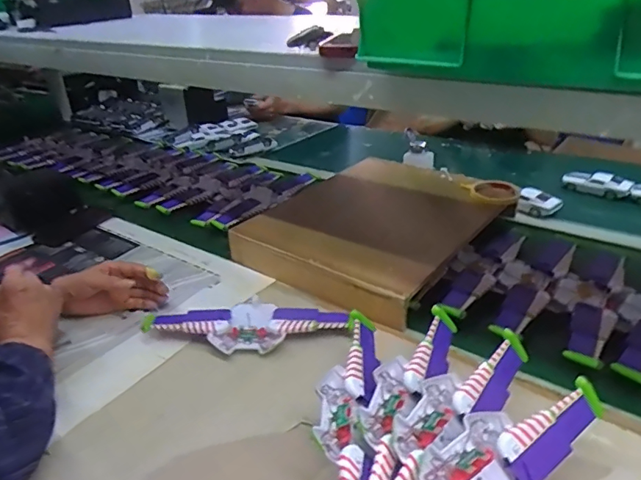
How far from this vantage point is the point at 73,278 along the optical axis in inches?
28.43

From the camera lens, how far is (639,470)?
1.623 feet

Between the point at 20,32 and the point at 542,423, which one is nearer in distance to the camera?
the point at 542,423

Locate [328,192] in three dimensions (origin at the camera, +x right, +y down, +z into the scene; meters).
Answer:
(0.016, -0.091, 0.956)

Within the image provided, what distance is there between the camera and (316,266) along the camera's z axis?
74.1 centimetres

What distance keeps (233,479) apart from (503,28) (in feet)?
1.63

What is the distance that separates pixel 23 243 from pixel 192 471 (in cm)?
67.5

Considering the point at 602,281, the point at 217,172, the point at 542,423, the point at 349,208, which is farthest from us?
the point at 217,172

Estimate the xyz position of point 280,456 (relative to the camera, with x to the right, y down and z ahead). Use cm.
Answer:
(-4.2, 22.9, 52.5)

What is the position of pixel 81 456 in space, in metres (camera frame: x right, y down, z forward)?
(-0.261, 0.237, 0.542)

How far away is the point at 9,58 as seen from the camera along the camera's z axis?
108.4 cm

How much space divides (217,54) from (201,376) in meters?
0.47

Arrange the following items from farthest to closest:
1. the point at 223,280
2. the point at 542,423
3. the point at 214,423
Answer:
the point at 223,280 → the point at 214,423 → the point at 542,423

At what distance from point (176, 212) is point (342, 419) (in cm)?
74.1

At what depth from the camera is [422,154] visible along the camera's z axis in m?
1.11

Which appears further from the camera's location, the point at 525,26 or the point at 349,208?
the point at 349,208

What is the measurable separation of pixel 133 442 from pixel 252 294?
0.965 ft

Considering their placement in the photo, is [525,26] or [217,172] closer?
[525,26]

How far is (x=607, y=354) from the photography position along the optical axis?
1.994 feet

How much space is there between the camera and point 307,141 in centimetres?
161.8

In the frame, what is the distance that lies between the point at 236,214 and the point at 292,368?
44.9 cm

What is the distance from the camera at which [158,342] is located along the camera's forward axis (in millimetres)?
687

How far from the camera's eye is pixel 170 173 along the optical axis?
1229 millimetres
